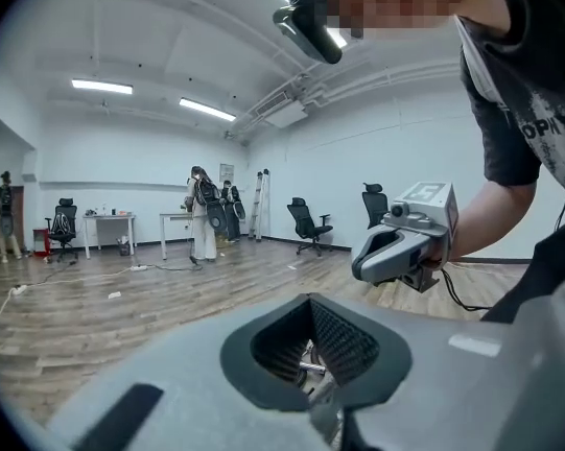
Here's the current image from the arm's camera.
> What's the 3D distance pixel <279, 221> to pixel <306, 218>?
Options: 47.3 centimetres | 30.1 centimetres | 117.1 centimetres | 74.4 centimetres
117.1 centimetres
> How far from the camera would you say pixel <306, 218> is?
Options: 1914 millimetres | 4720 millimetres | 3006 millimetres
3006 millimetres
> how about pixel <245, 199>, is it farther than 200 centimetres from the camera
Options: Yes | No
Yes
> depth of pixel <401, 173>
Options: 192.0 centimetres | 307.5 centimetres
192.0 centimetres
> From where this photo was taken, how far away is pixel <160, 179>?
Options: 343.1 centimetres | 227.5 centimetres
343.1 centimetres
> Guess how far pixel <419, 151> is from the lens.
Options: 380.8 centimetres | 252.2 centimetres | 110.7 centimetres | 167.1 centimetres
167.1 centimetres
